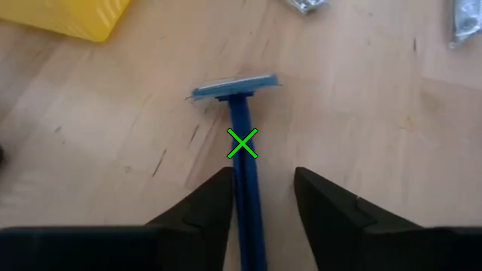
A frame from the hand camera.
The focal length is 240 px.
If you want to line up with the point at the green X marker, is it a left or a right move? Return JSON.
{"estimate": "left"}
